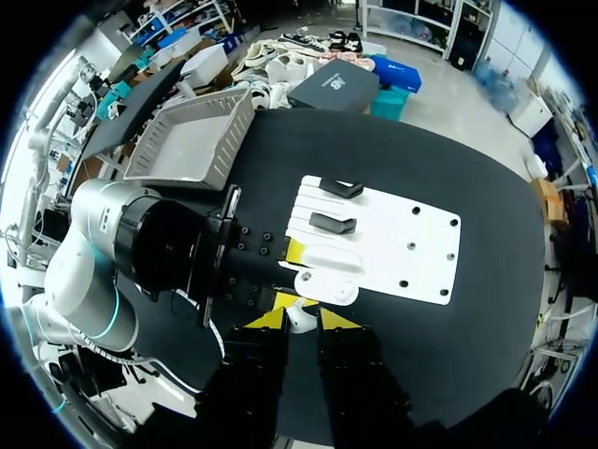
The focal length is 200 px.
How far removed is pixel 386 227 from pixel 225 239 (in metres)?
0.239

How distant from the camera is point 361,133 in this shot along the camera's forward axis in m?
0.344

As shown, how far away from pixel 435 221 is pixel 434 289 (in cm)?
11.4

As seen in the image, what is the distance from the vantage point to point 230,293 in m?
0.154

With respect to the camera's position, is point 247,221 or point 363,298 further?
point 247,221

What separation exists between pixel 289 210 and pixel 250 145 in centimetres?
18.0

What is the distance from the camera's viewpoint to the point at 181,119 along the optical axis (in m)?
0.433

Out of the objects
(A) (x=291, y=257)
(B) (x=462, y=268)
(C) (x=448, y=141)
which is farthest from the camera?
(C) (x=448, y=141)

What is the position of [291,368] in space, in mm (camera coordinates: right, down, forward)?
(-20, 224, 277)

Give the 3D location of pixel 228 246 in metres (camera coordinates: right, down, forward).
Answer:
(-0.063, 0.010, 0.158)

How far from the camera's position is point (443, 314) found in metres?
0.253

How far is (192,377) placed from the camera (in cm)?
29.3

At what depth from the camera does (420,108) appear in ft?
3.826

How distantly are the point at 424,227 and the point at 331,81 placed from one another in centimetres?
60.2

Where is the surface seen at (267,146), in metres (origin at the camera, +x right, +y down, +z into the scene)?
(-0.072, -0.181, 0.371)

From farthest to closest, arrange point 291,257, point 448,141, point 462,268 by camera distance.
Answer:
point 448,141 → point 462,268 → point 291,257

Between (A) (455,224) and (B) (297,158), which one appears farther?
(B) (297,158)

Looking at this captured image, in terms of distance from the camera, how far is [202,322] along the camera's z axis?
152 mm

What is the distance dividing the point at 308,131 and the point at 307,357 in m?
0.421

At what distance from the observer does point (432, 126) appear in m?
1.116

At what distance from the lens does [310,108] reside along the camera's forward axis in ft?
1.239

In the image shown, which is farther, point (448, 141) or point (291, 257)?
point (448, 141)

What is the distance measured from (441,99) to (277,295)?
6.922ft
